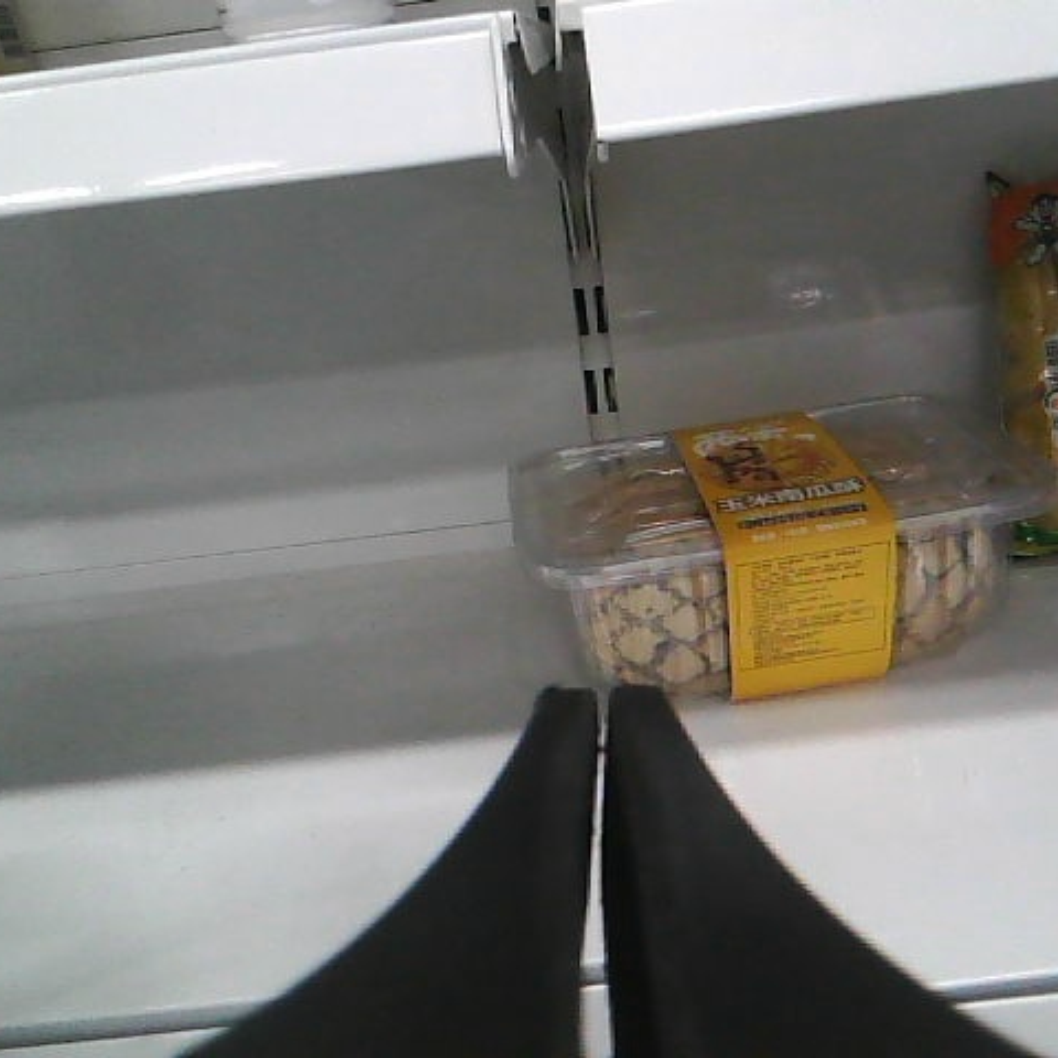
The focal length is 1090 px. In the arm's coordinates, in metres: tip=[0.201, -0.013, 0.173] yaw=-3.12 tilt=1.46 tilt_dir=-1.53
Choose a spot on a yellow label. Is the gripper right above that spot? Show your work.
Yellow label: pixel (770, 554)
Going straight down, the gripper lands: below the picture
Error right in the picture ≈ 0.052 m
Error up in the picture ≈ 0.299 m
Picture right, in the arm's axes = (cos(yaw), sin(yaw)) = (cos(-3.12), sin(-3.12)) = (-1.000, -0.022)
Picture up, in the arm's axes = (-sin(yaw), cos(yaw)) = (0.022, -1.000)
Move = error right × picture right + error up × picture up = 0.052 × (-1.000, -0.022) + 0.299 × (0.022, -1.000) = (-0.045, -0.300) m
Goal = tip + move = (0.201, -0.013) + (-0.045, -0.300) = (0.156, -0.313) m
Distance to move = √((-0.045)² + (-0.300)²) = 0.303 m
Lined up (within 0.02 m)? 0.303 ≥ 0.02, so no
